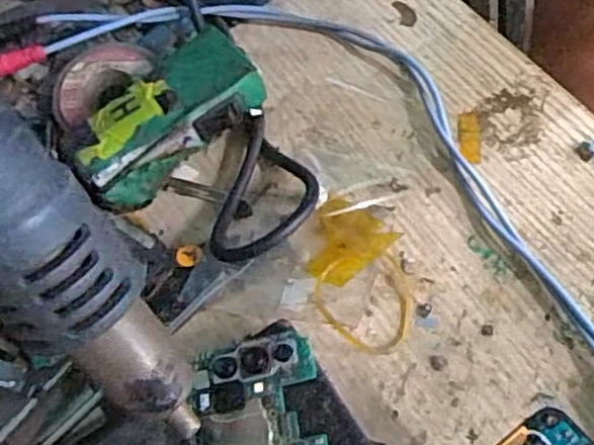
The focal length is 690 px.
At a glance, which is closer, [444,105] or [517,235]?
[517,235]

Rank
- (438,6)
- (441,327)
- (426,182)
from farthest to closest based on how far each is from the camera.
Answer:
(438,6)
(426,182)
(441,327)

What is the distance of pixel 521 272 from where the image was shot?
10.17 inches

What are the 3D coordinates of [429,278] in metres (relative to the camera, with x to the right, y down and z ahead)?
(0.053, 0.022, 0.267)

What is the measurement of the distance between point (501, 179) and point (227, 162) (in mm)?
122

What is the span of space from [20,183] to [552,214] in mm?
191

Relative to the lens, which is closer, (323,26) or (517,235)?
(517,235)

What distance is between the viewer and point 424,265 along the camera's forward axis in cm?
27.0

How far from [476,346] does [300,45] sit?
174 millimetres

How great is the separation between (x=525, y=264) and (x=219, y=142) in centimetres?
14.7

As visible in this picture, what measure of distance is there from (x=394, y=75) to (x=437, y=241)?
89 mm

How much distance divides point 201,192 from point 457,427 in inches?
5.94

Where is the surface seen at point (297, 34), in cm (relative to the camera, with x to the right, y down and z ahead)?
(0.2, -9.1, 34.7)

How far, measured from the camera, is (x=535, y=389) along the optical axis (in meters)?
0.235

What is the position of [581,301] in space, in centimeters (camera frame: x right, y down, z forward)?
(10.7, 3.0, 24.6)

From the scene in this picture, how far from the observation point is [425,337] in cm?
25.6

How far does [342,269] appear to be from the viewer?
0.873 feet

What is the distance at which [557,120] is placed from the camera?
0.286m

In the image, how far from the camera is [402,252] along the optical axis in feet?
0.901

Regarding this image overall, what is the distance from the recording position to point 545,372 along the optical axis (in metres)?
0.237

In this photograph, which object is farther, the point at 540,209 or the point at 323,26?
the point at 323,26

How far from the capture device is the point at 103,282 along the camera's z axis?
0.596ft

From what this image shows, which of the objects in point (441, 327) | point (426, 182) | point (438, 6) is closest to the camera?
point (441, 327)
